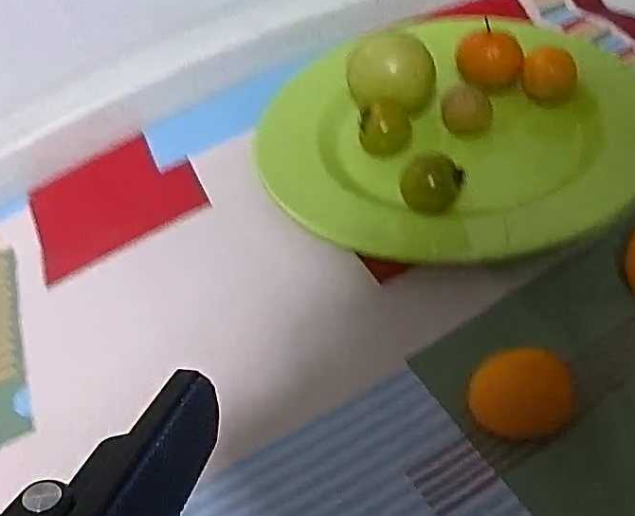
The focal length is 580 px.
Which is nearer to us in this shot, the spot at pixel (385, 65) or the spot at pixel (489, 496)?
The spot at pixel (489, 496).
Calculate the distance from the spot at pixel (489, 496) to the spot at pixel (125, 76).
Roughly 31.5 cm.
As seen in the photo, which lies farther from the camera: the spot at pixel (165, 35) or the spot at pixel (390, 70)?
The spot at pixel (165, 35).
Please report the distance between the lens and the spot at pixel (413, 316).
Roughly 23.7 cm.
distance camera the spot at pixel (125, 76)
Roughly 34.9 cm.
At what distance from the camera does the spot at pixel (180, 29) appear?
Roughly 35.1 cm.
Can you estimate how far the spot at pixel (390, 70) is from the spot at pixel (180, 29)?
Roughly 14.7 cm.
